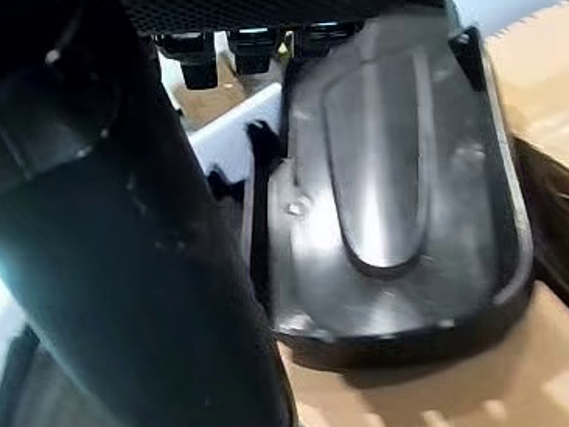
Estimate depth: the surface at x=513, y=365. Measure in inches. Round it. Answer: 9 inches
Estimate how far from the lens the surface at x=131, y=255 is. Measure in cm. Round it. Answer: 6 centimetres
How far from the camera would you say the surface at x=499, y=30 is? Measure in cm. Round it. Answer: 39 centimetres
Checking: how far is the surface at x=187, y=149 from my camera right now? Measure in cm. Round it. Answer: 7 centimetres
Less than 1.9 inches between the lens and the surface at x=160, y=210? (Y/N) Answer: N
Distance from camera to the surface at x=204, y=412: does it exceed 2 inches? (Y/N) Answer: Y
